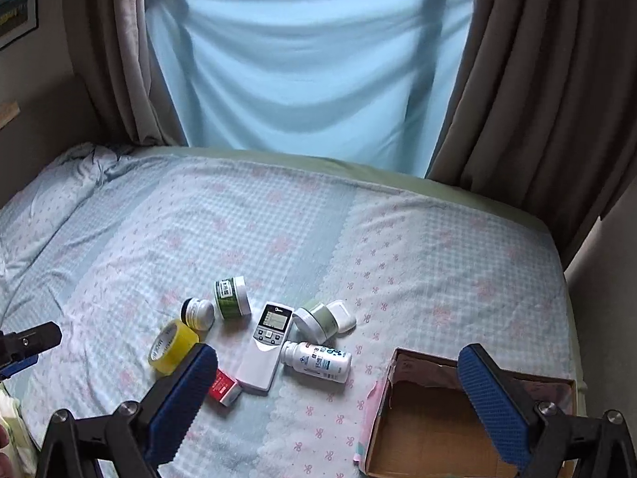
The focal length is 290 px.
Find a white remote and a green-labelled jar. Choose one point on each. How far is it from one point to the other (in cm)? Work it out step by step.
White remote: pixel (266, 348), depth ≈ 43.7 cm
Green-labelled jar: pixel (233, 297), depth ≈ 44.6 cm
Gap across the image ≈ 9.9 cm
Depth gap = 44.6 − 43.7 = 0.9 cm
Straight-line distance = √(gap across the image² + depth gap²) = √(9.9² + 0.9²) = 9.9 cm
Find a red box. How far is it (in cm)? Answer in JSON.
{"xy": [222, 388], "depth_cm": 37.0}
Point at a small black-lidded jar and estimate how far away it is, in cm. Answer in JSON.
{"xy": [198, 313], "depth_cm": 43.6}
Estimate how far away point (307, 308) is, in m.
0.459
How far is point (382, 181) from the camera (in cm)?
71.8
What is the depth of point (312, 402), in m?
0.396
